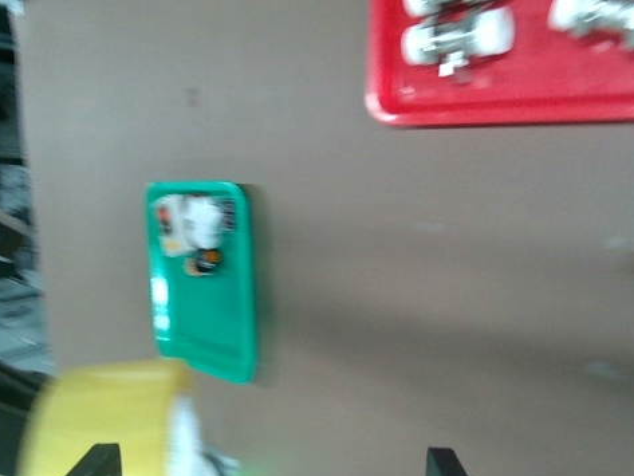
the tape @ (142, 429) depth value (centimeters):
19
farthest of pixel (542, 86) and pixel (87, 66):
pixel (87, 66)
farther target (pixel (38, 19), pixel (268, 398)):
pixel (38, 19)
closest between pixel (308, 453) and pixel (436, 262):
pixel (436, 262)
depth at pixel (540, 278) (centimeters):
55
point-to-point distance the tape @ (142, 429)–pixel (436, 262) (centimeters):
49
